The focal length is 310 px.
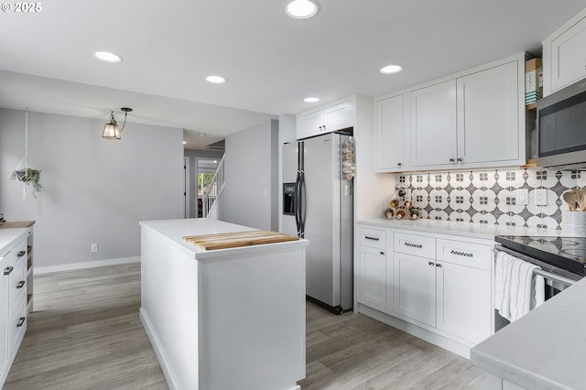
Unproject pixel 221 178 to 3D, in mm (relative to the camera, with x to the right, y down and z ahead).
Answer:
(-1600, -357, 7000)

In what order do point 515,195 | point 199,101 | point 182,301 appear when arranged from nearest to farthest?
point 182,301 < point 515,195 < point 199,101

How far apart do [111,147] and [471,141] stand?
16.6 feet

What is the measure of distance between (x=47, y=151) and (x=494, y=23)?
5.52 meters

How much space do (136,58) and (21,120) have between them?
3348 mm

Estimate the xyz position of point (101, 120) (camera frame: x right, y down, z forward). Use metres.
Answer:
(-3.03, -1.18, 4.96)

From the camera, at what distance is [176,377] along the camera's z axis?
6.17 ft

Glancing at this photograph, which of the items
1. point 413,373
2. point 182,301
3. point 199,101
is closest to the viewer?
point 182,301

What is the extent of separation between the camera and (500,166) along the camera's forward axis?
234cm

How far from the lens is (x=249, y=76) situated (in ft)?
9.02

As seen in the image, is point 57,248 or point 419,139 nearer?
point 419,139

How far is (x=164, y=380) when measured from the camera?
6.75ft

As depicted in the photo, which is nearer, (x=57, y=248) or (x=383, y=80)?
(x=383, y=80)

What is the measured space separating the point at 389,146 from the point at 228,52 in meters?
1.77

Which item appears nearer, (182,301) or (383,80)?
(182,301)

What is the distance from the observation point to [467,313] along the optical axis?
2.29 metres

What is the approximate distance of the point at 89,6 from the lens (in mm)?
1704

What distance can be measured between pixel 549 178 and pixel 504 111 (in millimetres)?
623

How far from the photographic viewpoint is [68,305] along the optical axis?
133 inches

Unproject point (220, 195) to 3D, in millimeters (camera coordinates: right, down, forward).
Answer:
(-1556, 10, 6723)

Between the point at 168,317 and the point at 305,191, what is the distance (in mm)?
1907

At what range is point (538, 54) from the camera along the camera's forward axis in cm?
223

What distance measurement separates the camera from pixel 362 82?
9.44 feet
